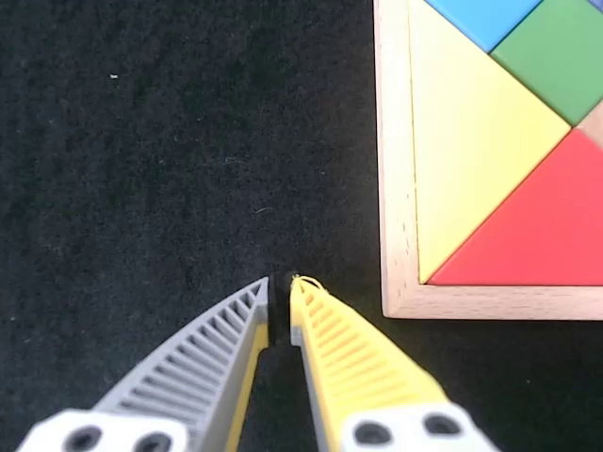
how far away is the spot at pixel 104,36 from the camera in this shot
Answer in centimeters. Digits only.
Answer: 15.1
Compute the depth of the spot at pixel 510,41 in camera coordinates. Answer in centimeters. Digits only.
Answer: 13.7
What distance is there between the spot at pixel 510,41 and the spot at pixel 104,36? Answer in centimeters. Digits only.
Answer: 13.6
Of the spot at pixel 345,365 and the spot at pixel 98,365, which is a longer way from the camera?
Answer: spot at pixel 98,365
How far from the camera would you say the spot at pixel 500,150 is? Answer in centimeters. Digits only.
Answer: 13.3
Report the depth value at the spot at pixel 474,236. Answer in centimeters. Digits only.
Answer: 13.0
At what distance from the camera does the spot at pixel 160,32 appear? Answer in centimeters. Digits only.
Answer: 15.0
